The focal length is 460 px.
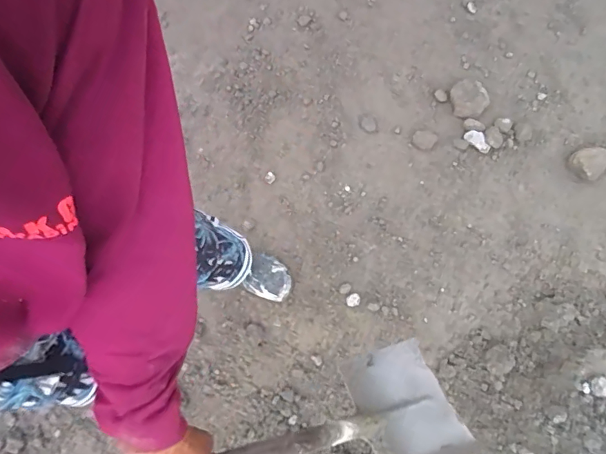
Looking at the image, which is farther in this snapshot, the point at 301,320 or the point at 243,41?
the point at 243,41

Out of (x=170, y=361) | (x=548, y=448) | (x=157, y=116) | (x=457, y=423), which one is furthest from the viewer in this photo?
(x=548, y=448)

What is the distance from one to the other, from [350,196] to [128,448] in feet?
3.419

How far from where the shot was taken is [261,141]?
1.451 metres

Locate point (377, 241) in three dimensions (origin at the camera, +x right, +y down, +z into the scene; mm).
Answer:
(221, 44, 1359)

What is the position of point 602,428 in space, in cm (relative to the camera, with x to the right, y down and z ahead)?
(68.4, 46.0, 104.2)

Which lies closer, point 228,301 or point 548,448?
point 548,448

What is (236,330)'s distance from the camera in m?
1.294

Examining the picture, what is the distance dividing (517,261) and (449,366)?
378 mm

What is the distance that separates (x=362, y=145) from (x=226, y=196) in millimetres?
459

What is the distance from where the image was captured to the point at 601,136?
57.22 inches

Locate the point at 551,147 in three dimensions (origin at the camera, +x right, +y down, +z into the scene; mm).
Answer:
(782, -251, 1436)

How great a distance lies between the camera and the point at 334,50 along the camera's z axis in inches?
61.01

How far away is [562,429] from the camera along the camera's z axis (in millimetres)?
1044

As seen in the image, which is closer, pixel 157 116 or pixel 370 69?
pixel 157 116

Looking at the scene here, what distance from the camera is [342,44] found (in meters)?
1.553

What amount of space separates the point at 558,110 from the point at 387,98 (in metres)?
0.557

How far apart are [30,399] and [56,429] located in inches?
27.72

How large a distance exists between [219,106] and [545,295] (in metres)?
1.141

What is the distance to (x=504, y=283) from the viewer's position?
132.3 centimetres

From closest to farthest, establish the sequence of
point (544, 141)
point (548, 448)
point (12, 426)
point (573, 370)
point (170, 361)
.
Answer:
1. point (170, 361)
2. point (548, 448)
3. point (573, 370)
4. point (12, 426)
5. point (544, 141)

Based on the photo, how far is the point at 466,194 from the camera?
1.411 metres

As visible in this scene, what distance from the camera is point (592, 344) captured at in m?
1.157
